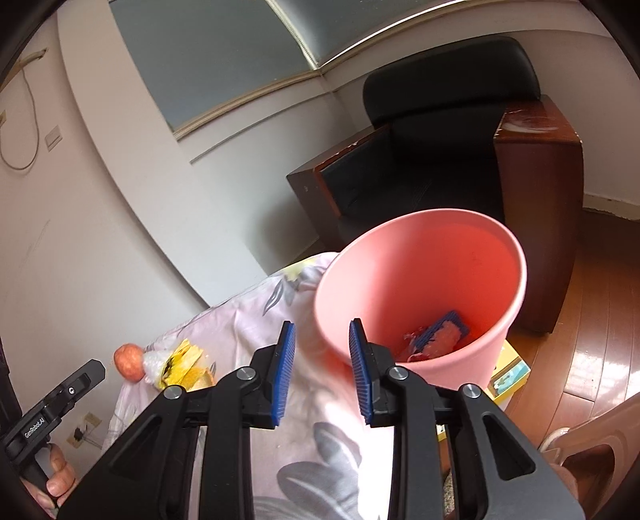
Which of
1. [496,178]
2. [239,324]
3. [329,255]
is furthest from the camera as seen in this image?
[496,178]

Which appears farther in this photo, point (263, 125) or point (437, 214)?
point (263, 125)

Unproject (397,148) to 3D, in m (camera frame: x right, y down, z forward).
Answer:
(0.325, -0.492, 0.934)

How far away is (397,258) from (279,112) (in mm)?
1169

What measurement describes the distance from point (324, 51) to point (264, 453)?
66.60 inches

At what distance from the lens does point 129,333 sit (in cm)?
81.7

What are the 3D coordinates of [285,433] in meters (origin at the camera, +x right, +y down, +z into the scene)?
(-0.033, 0.157, 0.188)

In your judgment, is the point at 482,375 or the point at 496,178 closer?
the point at 482,375

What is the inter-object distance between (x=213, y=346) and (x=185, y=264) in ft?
1.990

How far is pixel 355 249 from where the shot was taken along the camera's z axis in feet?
1.050

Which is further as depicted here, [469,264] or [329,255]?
[329,255]

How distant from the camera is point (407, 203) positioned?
2.230 ft

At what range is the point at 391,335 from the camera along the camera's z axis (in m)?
0.376

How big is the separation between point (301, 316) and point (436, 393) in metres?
0.245

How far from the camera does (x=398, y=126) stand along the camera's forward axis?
890 mm

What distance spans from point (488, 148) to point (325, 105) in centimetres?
101.3

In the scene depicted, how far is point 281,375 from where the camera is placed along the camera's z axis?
8.4 cm

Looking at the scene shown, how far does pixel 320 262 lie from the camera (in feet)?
1.248

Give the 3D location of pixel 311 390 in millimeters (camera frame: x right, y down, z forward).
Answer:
(-9, 119, 211)

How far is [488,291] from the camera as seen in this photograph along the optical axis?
0.866ft

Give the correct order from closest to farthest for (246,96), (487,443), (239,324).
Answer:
1. (487,443)
2. (239,324)
3. (246,96)

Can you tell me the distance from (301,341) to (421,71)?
105.4 cm

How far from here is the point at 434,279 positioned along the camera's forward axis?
338 millimetres
